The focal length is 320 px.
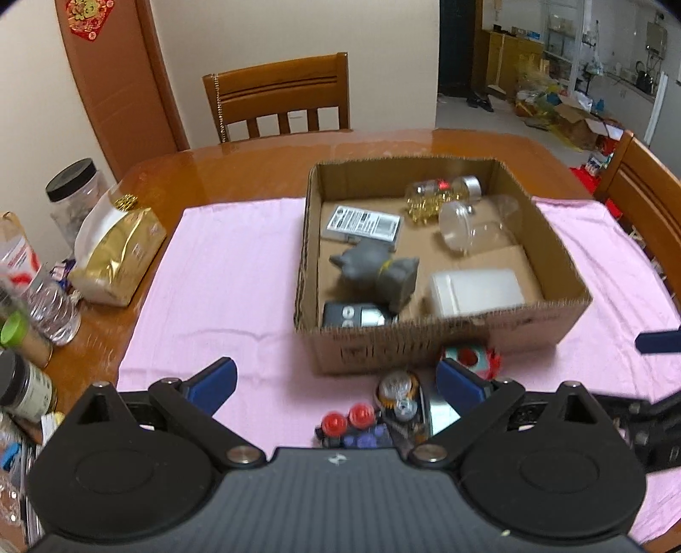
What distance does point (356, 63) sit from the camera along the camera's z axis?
164.3 centimetres

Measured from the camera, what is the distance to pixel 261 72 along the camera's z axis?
693mm

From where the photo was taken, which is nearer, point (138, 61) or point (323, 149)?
point (323, 149)

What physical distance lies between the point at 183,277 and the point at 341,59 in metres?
0.694

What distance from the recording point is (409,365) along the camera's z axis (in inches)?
10.38

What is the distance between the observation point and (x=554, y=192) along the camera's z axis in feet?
1.446

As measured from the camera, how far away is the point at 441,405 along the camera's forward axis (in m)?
0.228

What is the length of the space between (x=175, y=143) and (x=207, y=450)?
240.6 cm

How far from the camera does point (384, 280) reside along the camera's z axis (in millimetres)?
269

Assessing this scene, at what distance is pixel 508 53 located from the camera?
243.7 cm

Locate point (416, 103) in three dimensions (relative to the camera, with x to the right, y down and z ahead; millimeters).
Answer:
(542, -1248, 1859)

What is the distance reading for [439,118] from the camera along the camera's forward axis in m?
2.498

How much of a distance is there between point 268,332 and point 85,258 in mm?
262

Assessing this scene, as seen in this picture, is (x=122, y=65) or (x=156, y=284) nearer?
(x=156, y=284)

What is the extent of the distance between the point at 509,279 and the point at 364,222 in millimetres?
177

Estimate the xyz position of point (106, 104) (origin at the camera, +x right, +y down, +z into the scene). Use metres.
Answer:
(-1.188, -0.938, 1.102)

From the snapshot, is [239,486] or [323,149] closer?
[239,486]

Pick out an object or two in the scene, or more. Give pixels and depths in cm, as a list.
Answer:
- gold bag (115, 260): 32.5 cm
- black-lidded jar (77, 196): 33.0 cm
- cardboard box (426, 345): 23.8 cm
